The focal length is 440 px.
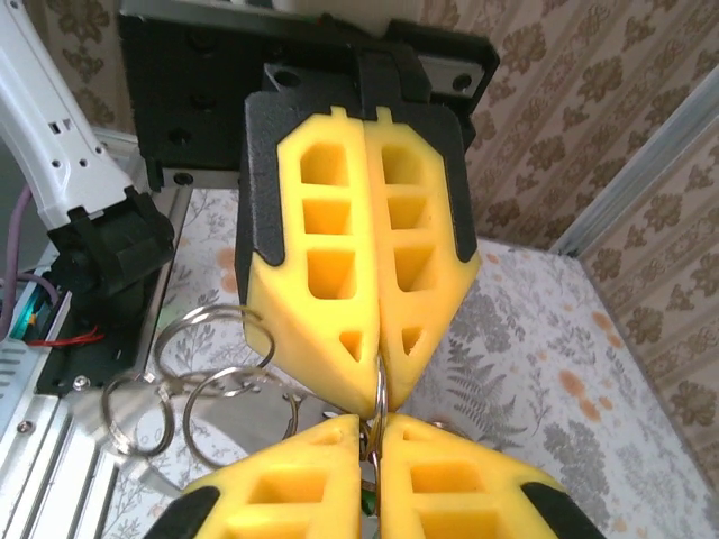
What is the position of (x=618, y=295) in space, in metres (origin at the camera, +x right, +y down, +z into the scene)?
(0.470, 0.049, 0.800)

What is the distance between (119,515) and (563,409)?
1.695ft

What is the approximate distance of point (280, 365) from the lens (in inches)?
4.11

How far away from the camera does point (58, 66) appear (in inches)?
22.35

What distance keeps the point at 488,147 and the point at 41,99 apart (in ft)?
1.995

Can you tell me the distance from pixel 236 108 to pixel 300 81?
0.024 metres

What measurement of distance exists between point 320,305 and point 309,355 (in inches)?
0.45

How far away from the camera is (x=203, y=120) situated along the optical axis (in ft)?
0.391

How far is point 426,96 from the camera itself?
0.112 m

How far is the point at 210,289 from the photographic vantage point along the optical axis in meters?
0.517

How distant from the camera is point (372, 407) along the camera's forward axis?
8.9 centimetres

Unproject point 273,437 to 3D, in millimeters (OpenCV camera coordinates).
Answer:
(-85, 160, 417)

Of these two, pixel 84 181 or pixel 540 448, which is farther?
pixel 540 448

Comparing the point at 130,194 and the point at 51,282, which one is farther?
the point at 51,282

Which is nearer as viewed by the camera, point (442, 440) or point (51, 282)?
point (442, 440)

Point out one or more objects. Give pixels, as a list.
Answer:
- thin metal keyring (381,393)

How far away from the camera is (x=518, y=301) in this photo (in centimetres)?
70.0

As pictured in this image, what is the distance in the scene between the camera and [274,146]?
0.306 feet
